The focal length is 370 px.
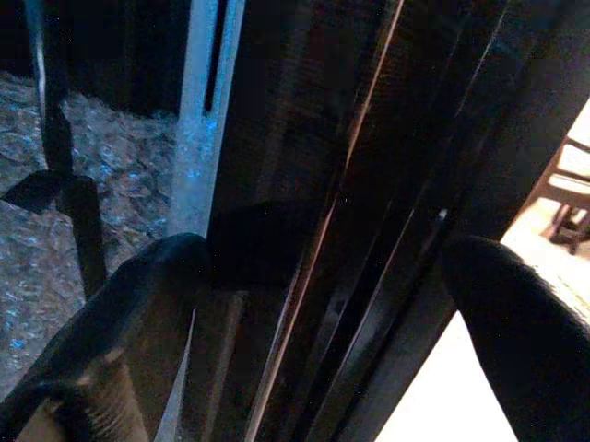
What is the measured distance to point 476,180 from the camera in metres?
0.097

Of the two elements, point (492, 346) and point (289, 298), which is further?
point (289, 298)

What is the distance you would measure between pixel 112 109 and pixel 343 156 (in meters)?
0.059

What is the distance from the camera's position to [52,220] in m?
0.106

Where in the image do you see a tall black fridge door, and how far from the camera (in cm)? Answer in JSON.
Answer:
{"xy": [304, 166], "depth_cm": 9.2}

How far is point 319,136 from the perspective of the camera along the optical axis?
8.9cm

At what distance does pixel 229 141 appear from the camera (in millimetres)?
89

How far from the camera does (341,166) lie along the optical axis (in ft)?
0.307

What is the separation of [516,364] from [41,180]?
123 millimetres

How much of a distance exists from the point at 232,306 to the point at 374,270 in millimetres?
44

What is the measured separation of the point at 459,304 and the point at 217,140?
76mm

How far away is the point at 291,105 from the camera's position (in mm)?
86

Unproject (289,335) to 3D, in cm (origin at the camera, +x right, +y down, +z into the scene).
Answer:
(-0.2, 3.9, 12.1)

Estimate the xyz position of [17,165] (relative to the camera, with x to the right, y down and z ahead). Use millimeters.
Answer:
(-76, -14, 102)

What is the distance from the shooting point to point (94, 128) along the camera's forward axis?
0.317ft

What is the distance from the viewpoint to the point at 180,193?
0.339 ft
